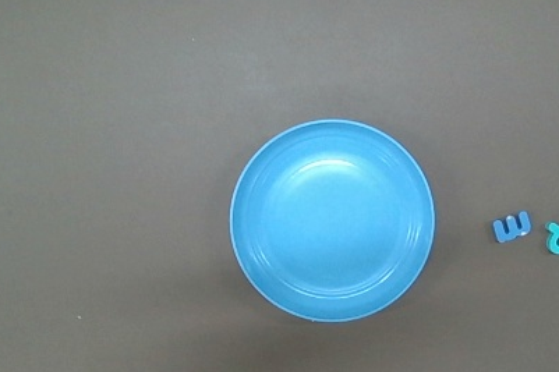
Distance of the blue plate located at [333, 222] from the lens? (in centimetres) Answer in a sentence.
Seen from the camera, the blue plate located at [333, 222] lies at a depth of 54.0 cm.
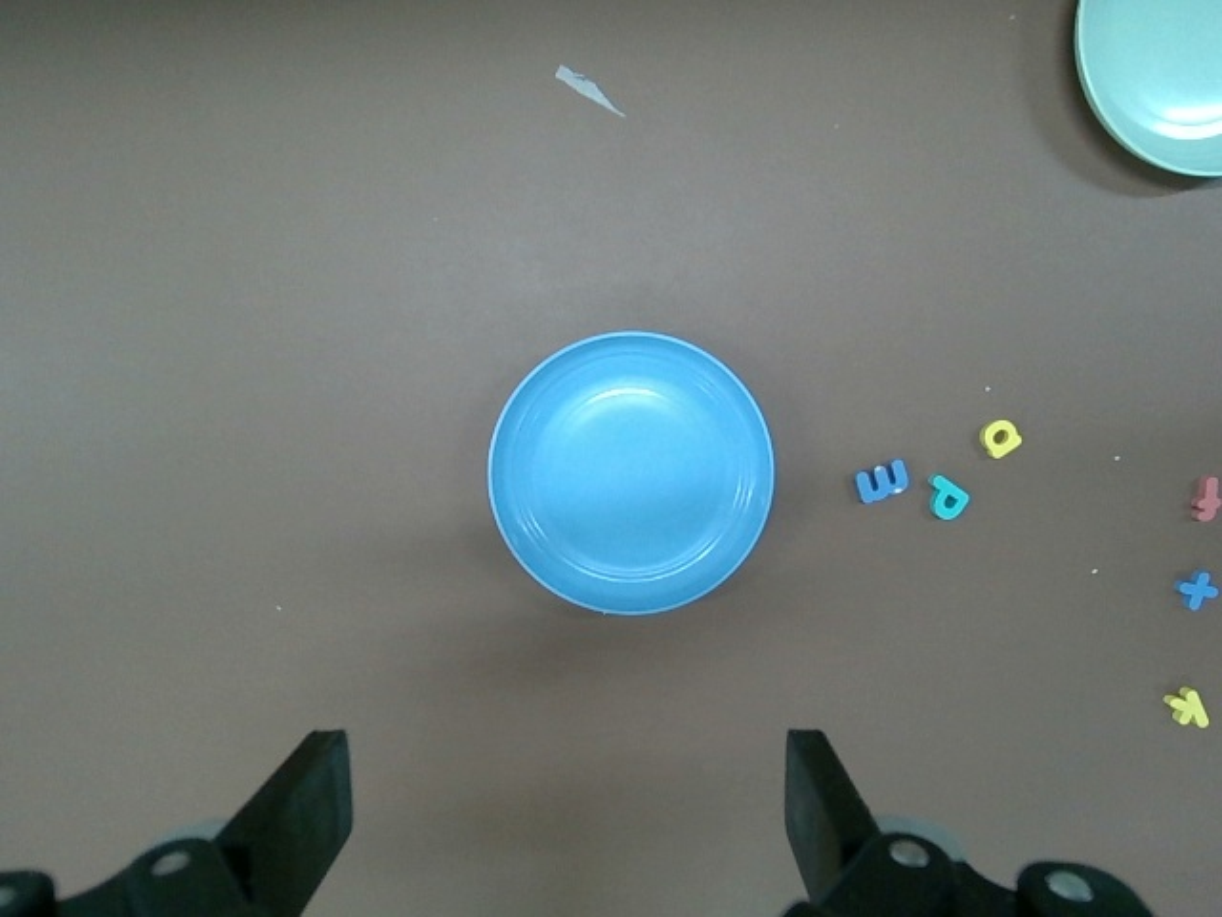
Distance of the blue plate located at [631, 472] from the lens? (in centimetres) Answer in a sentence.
Seen from the camera, the blue plate located at [631, 472] lies at a depth of 52.9 cm.
